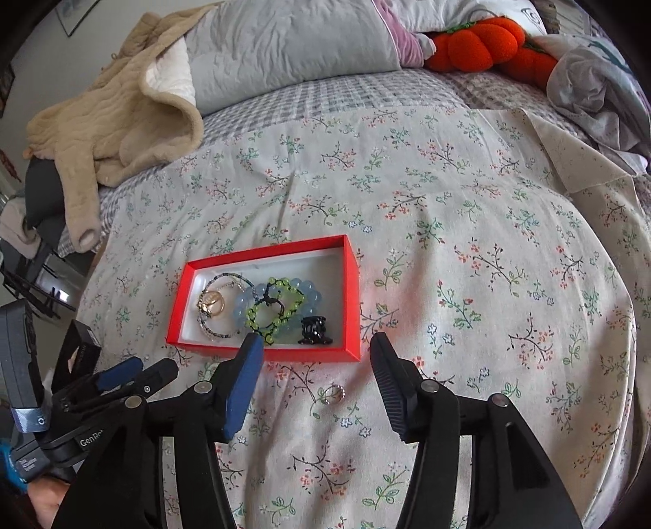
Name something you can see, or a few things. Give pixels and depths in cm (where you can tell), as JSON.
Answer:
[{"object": "silver ring", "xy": [335, 394]}, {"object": "green bead bracelet", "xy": [277, 309]}, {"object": "grey pillow", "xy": [293, 45]}, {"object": "beige fleece garment", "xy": [118, 110]}, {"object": "blue bead bracelet", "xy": [317, 296]}, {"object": "black clip", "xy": [315, 330], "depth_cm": 17.4}]

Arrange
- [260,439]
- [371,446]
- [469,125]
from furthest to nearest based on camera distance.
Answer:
[469,125] → [260,439] → [371,446]

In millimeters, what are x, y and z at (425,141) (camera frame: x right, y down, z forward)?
(162, -204, 317)

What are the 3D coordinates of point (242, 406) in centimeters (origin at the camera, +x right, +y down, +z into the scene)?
(-2.8, 4.8, 8.1)

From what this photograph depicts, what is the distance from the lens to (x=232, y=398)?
0.244 feet

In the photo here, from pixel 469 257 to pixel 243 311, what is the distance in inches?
8.73

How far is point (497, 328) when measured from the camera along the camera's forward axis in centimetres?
17.7

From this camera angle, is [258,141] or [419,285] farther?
[258,141]

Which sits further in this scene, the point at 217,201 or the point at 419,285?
the point at 217,201

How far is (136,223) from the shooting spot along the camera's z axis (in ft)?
1.602

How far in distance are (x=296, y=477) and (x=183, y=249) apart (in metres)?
0.341

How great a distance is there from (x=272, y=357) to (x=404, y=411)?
15.6cm

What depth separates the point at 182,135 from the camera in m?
0.455

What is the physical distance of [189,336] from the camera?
22.6cm

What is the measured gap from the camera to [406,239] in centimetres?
24.8

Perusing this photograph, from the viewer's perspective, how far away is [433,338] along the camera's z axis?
0.191m

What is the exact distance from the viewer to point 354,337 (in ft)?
0.612

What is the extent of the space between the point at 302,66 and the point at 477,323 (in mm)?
671
